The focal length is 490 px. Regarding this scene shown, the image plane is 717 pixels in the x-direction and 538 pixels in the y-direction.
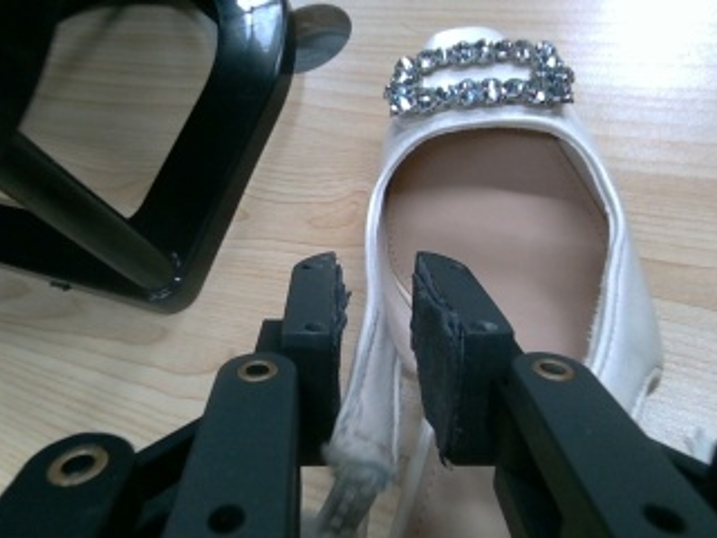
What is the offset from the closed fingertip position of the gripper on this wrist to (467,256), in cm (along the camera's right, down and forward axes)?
(3.4, -1.1, 6.1)

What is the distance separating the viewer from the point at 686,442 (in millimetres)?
137

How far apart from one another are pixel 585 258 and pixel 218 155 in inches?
6.04

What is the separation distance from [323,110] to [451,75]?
78mm

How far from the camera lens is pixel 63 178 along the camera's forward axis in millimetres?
139

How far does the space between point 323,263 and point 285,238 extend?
0.093 m

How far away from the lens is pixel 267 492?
0.051m

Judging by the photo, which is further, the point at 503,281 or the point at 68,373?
the point at 68,373

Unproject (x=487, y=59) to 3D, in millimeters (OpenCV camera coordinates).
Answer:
(42, -68, 159)

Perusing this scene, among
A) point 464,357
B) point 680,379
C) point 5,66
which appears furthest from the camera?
point 680,379

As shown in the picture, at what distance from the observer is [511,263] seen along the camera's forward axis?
17.0 centimetres

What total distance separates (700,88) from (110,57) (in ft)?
0.979

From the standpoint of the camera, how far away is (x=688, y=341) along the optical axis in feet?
0.488

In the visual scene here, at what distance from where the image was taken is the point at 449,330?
8.2cm

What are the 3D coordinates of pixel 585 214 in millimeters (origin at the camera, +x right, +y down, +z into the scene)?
(77, -19, 169)

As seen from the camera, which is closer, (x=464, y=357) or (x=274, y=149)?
(x=464, y=357)

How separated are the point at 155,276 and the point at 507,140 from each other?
0.138 metres

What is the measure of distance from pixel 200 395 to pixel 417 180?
0.114 metres

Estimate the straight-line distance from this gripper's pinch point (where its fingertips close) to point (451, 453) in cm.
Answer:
4.1

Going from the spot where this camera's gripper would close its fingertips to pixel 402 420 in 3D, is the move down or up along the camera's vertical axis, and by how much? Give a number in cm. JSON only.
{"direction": "down", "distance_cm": 4.1}

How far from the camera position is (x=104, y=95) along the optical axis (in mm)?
270

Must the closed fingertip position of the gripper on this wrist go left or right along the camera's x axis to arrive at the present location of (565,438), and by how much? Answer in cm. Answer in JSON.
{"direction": "right", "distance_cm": 2.1}

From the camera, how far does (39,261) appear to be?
0.695 ft

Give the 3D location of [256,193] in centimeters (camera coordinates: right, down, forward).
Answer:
(-4.5, -3.3, 21.2)

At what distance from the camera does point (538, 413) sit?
0.210 feet

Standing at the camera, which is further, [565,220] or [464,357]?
[565,220]

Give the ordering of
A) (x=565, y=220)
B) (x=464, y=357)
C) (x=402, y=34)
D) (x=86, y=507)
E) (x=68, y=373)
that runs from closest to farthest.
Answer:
(x=86, y=507), (x=464, y=357), (x=565, y=220), (x=68, y=373), (x=402, y=34)
